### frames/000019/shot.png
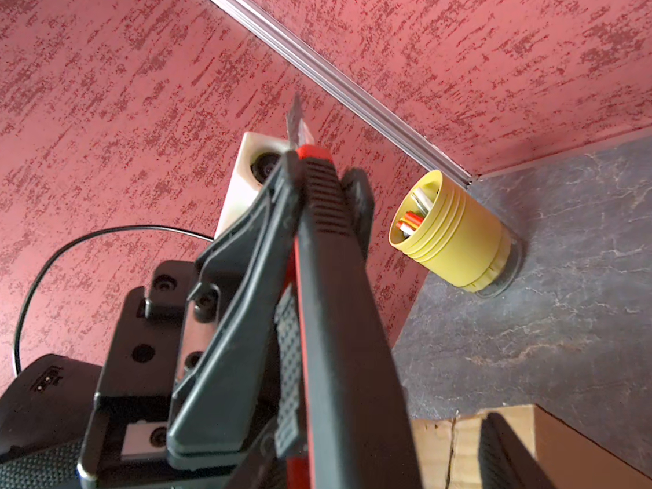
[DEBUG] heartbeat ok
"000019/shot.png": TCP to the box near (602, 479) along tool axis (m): 0.065
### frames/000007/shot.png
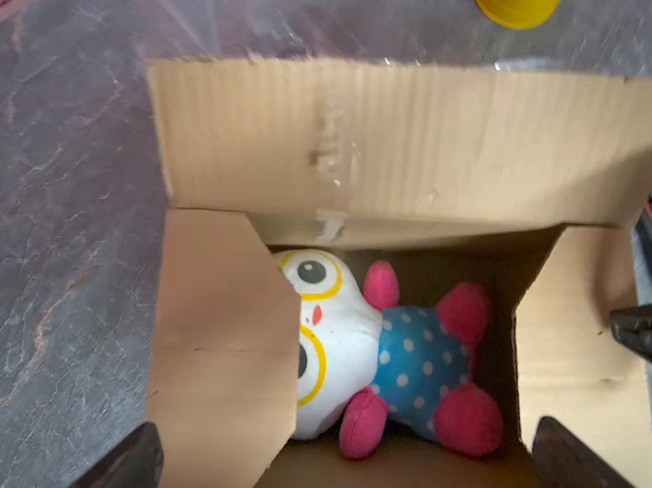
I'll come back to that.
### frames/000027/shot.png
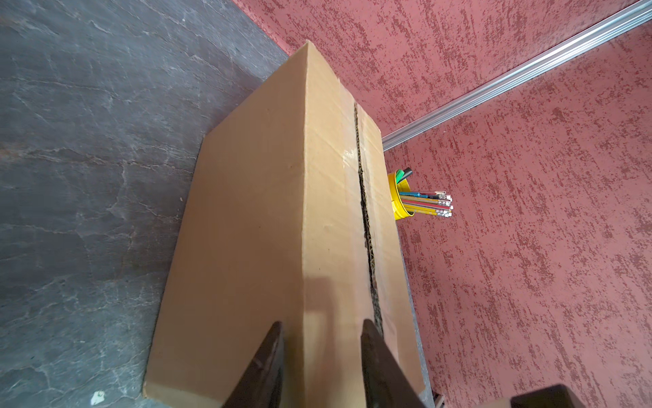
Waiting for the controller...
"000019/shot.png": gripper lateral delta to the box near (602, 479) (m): right: 0.121
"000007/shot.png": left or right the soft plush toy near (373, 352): right
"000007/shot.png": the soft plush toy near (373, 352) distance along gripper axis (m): 0.126
